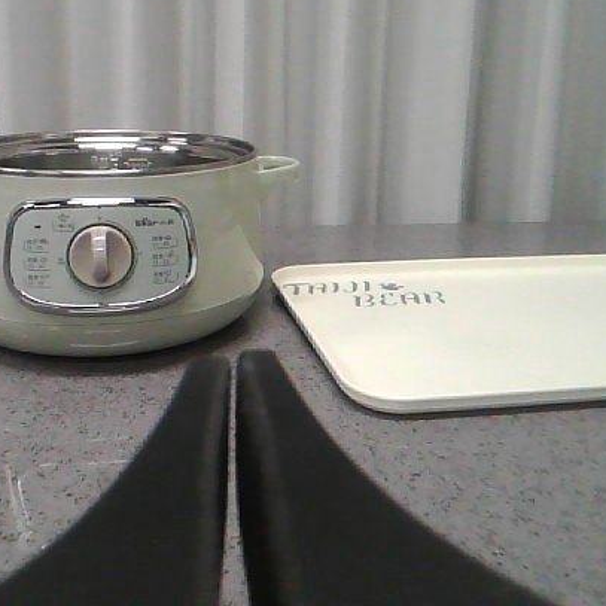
**How far is it, along the gripper's heading, from the fingertips to the round knob?**
Along where the gripper points, the separation between its tips and the round knob is 303 millimetres.

**side-to-side offset of the round knob from fingertips**
Measured left/right from the fingertips, the round knob sits 70 millimetres to the left.

